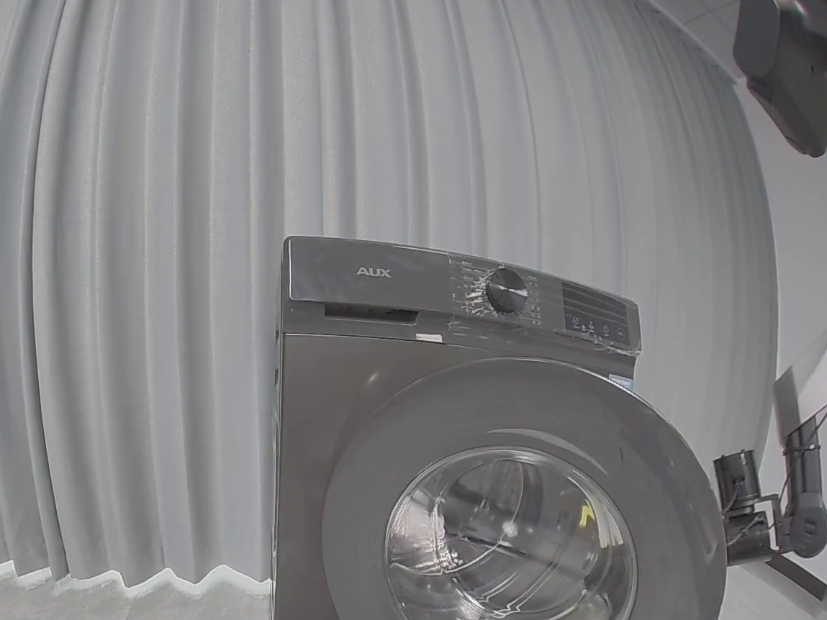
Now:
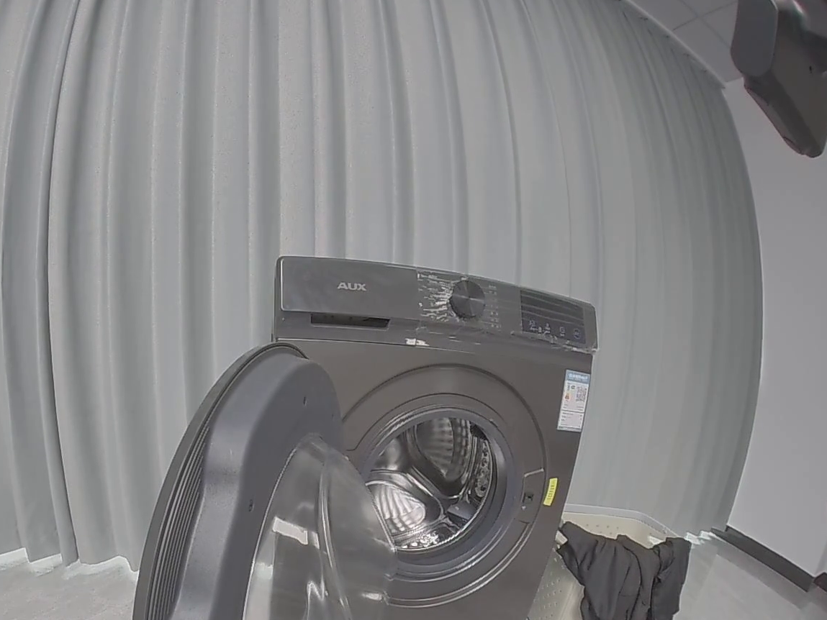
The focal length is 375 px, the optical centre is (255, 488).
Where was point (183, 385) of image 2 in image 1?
[179, 387]
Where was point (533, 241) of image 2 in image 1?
[554, 234]
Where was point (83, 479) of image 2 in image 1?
[73, 488]
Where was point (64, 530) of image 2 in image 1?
[53, 542]
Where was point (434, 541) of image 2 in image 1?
[454, 564]
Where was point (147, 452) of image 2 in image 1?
[141, 459]
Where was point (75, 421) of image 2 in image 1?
[62, 426]
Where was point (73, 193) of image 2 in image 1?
[60, 180]
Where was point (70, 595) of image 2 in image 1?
[59, 612]
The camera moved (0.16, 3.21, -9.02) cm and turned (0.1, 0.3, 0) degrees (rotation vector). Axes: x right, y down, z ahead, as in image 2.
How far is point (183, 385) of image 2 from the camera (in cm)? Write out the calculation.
Same point in image 1: (179, 387)
Lens distortion: small
Corrected for the turn = (179, 387) rotated by (-0.1, -0.3, 0) degrees = (177, 388)
Disparity in x = 177 - 183 = -6 px, too small to triangulate
Depth by eye: about 105.8 cm
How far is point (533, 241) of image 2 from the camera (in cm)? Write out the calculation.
Same point in image 1: (554, 234)
Lens distortion: too large to triangulate
Depth by eye: about 93.9 cm
